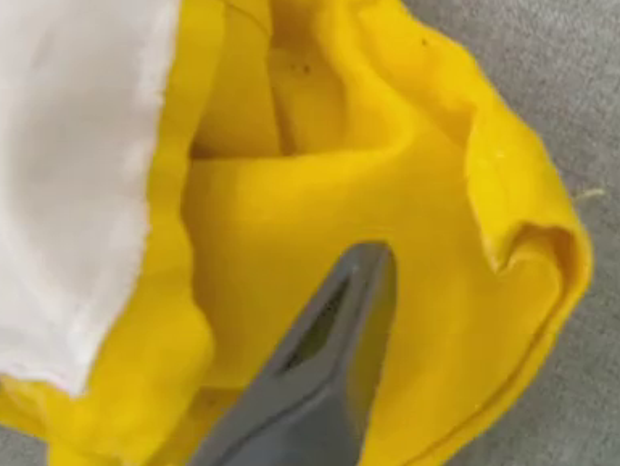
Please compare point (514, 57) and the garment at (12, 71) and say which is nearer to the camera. The garment at (12, 71)
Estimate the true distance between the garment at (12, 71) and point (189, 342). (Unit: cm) 3.8 cm
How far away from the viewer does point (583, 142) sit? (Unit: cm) 13.1 cm
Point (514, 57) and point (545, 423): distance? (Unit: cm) 6.4 cm
